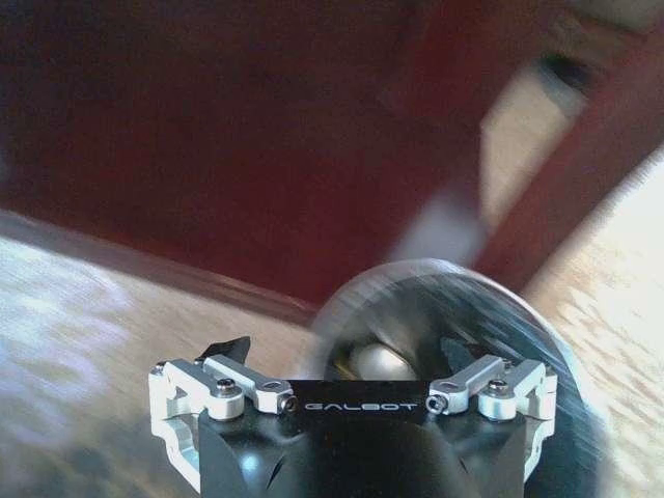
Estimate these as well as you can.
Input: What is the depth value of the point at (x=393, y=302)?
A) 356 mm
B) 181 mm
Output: A) 356 mm
